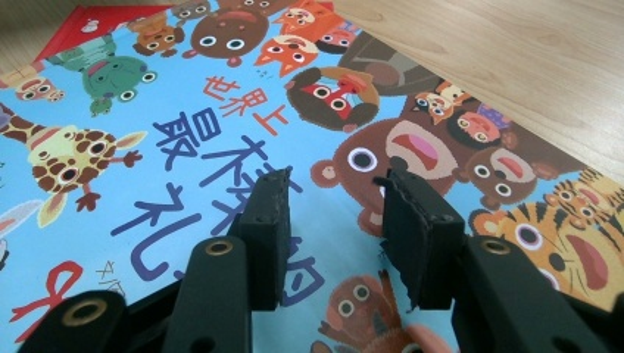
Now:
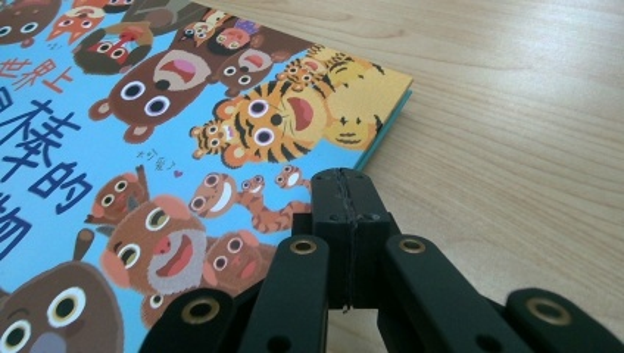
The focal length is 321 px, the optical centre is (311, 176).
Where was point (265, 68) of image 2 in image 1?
[527, 181]
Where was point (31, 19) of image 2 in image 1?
[237, 36]
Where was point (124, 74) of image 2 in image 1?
[349, 134]
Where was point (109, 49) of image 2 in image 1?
[328, 96]
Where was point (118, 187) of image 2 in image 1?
[358, 293]
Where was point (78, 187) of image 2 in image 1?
[307, 275]
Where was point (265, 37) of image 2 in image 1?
[519, 138]
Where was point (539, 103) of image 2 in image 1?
out of view
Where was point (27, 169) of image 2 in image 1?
hidden
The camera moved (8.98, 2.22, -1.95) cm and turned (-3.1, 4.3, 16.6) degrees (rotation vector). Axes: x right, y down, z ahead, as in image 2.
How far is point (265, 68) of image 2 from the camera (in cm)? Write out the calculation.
Same point in image 1: (527, 181)
Lens distortion: small
Without the rotation = (527, 181) rotated by (3.1, -4.3, -16.6) degrees = (485, 108)
Disparity in x = 485 - 265 = 220 px
Pixels from centre = 485 - 311 = 174 px
Depth = (focal length * move right - pixels from centre * move ahead) / disparity = (321 * 8.98 - 174 * (-1.95)) / 220 = (2882.58 - (-339.3)) / 220 = 3221.88 / 220 = 14.6 cm
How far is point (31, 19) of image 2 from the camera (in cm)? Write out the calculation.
Same point in image 1: (237, 36)
Lens distortion: small
Without the rotation = (237, 36) rotated by (3.1, -4.3, -16.6) degrees = (168, 43)
Disparity in x = 168 - 31 = 137 px
Pixels from centre = 168 - 311 = -143 px
Depth = (focal length * move right - pixels from centre * move ahead) / disparity = (321 * 8.98 - (-143) * (-1.95)) / 137 = (2882.58 - 278.85) / 137 = 2603.73 / 137 = 19.0 cm
